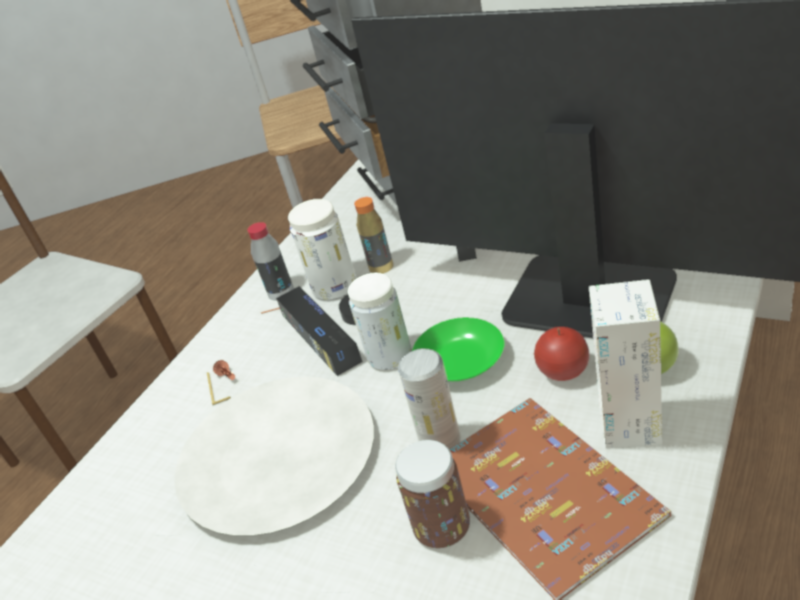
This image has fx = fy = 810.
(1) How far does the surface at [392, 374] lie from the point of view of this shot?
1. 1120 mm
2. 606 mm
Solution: 1
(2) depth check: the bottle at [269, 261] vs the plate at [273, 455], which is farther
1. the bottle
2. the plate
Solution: 1
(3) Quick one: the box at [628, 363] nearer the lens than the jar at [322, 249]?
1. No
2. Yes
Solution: 2
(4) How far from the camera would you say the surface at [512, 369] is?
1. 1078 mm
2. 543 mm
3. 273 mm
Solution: 1
